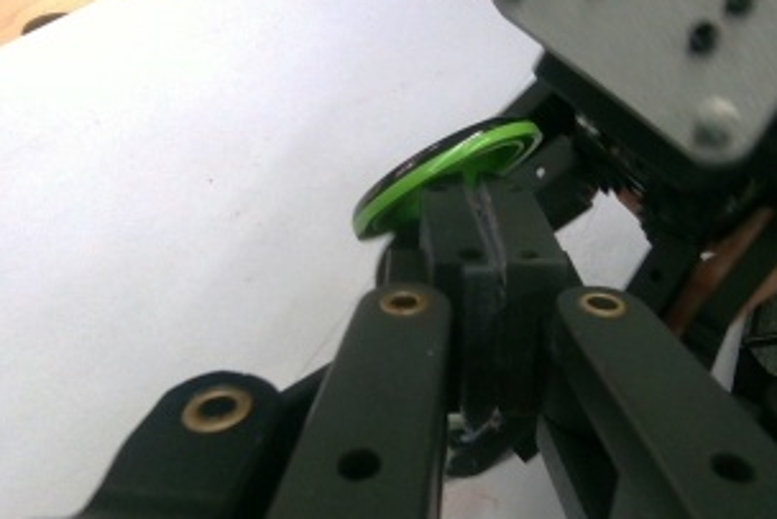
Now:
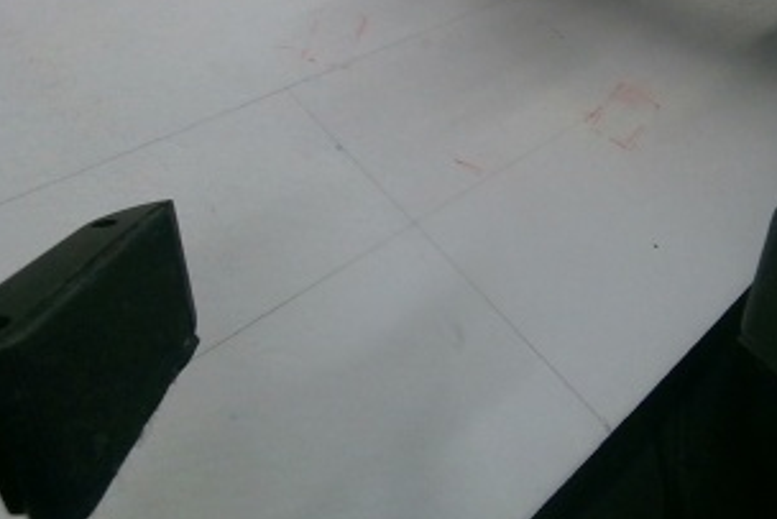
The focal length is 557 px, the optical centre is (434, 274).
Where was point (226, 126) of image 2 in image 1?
out of view
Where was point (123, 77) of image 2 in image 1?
out of view
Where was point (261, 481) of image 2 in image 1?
out of view
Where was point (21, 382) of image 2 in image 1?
on the gripper
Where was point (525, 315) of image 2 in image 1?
out of view
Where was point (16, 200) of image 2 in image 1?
out of view
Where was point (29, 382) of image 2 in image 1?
on the gripper
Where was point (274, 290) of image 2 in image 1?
out of view
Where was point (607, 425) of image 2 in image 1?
out of view
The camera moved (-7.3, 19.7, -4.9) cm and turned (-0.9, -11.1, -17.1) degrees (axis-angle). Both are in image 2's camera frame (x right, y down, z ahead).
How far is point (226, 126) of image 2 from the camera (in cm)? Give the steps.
In image 1: out of view, so can't triangulate
Estimated depth ≈ 23.5 cm
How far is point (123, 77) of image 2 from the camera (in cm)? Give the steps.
In image 1: out of view, so can't triangulate
Estimated depth ≈ 23.8 cm
